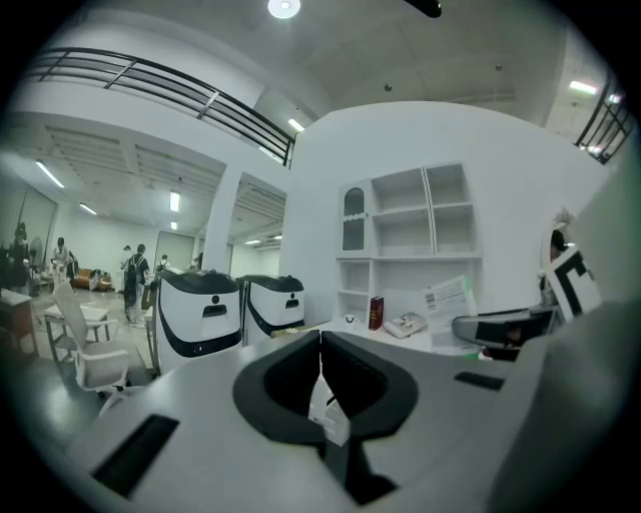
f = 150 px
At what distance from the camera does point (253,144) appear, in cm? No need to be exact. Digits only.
204

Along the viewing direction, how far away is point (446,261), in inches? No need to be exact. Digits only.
35

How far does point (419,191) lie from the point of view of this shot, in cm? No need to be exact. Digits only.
108

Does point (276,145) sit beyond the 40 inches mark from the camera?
yes

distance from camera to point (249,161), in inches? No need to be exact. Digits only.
71

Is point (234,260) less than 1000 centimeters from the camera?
yes

